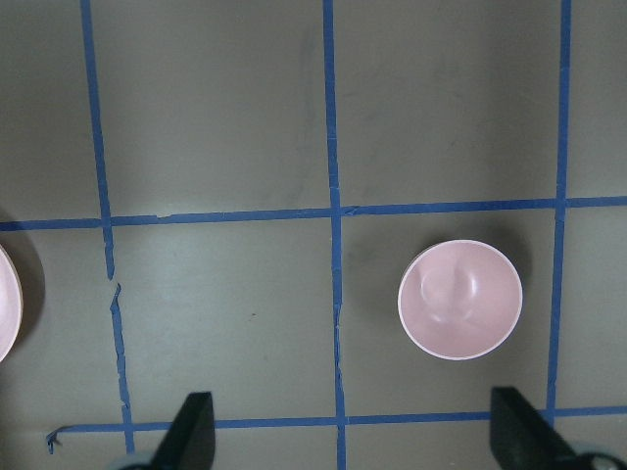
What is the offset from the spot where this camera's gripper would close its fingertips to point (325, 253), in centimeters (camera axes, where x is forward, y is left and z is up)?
(32.1, 0.1, 4.0)

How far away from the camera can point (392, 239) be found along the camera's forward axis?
1.572ft

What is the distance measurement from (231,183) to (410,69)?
214 mm

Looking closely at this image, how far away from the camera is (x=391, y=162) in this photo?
466mm

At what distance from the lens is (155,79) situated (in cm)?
45.7

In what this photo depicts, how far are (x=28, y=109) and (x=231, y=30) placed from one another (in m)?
0.222

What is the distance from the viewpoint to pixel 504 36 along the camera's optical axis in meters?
0.446

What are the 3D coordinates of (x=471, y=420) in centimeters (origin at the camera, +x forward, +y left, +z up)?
(50.9, -17.6, -20.6)

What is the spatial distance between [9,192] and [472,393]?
543mm

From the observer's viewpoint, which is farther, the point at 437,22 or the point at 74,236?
the point at 74,236

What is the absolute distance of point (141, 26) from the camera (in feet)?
1.474

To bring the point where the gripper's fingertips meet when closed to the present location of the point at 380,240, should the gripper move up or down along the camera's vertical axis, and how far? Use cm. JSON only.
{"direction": "up", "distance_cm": 5.4}

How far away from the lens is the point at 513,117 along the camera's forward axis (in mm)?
458

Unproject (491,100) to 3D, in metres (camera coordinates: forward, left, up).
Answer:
(0.456, -0.177, 0.137)

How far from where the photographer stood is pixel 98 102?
18.13 inches

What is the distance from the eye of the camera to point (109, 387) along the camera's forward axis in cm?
50.7

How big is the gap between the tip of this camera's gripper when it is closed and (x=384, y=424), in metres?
0.388

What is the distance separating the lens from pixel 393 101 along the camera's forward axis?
0.457 meters

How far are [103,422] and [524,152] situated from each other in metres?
0.544

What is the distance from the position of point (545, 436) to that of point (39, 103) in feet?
1.702

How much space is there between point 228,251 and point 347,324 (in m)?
0.150

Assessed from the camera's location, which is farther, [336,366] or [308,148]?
[336,366]

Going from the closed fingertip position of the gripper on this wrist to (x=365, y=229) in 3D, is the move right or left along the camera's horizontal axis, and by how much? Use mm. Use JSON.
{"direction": "right", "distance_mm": 41}

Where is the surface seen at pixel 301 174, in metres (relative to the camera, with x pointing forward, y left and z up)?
(0.469, 0.014, 0.064)
